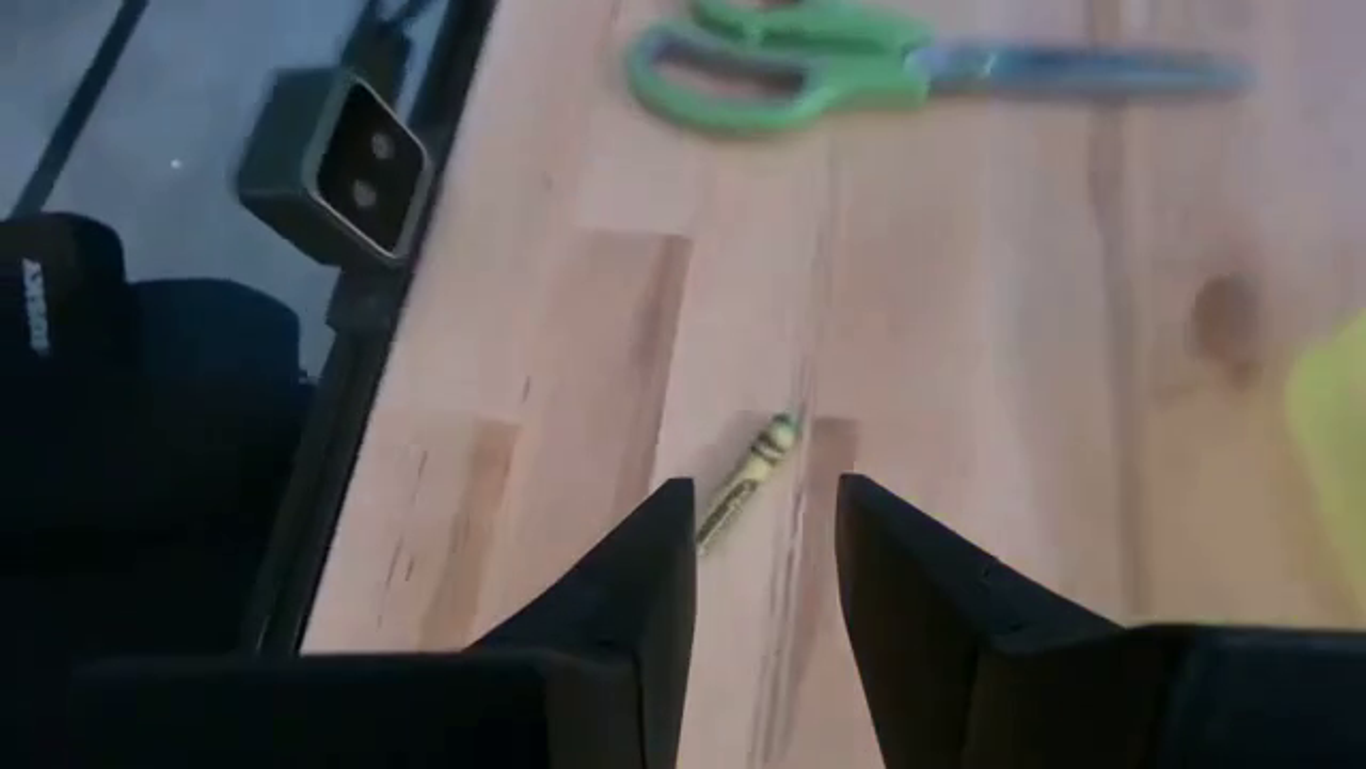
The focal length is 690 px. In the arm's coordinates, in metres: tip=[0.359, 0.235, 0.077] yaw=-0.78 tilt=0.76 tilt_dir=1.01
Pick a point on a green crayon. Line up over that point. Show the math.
Green crayon: at (745, 490)
Going straight down, the gripper lands at: (796, 567)
Offset right in the image ~ -0.013 m
Offset up in the image ~ 0.021 m
Image right, in the arm's axes = (cos(yaw), sin(yaw)) = (cos(-0.78), sin(-0.78)) = (0.711, -0.703)
Image up, in the arm's axes = (-sin(yaw), cos(yaw)) = (0.703, 0.711)
Move = offset right * image right + offset up * image up = -0.013 * (0.711, -0.703) + 0.021 * (0.703, 0.711) = (0.006, 0.024) m
New position = tip + move = (0.359, 0.235) + (0.006, 0.024) = (0.365, 0.259) m
Length of the move = sqrt(0.006**2 + 0.024**2) = 0.025 m
Lined up before moving (within 0.02 m)? 0.025 >= 0.02, so no
